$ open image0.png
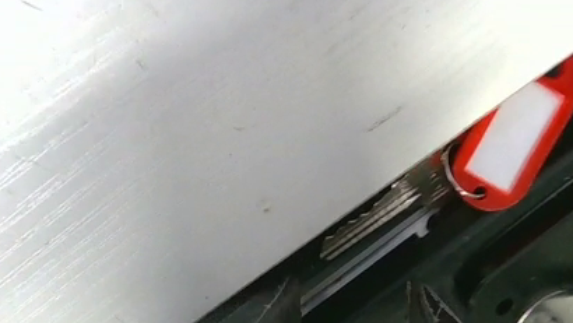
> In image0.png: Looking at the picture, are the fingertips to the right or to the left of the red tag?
left
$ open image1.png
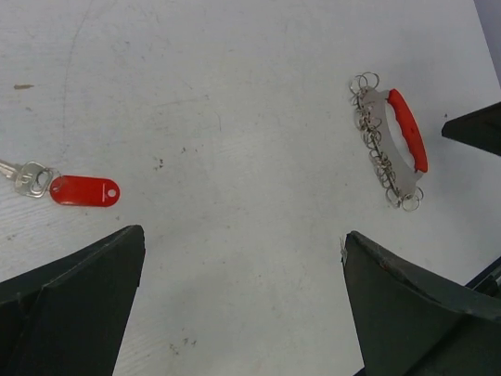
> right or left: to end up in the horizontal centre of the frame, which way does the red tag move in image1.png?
right
